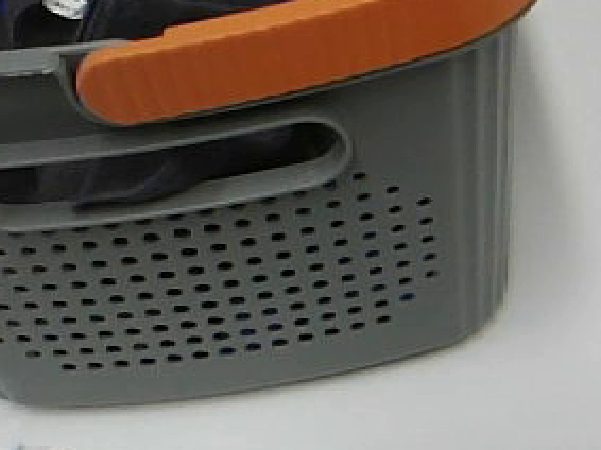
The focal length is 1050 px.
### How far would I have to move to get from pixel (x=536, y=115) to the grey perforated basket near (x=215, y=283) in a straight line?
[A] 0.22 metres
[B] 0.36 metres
[A] 0.22 metres

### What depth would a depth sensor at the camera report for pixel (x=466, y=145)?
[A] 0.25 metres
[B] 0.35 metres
[B] 0.35 metres

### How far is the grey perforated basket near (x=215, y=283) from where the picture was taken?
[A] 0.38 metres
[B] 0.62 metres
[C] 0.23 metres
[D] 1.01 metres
[A] 0.38 metres

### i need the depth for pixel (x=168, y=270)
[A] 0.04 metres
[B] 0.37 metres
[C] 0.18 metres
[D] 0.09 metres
[B] 0.37 metres

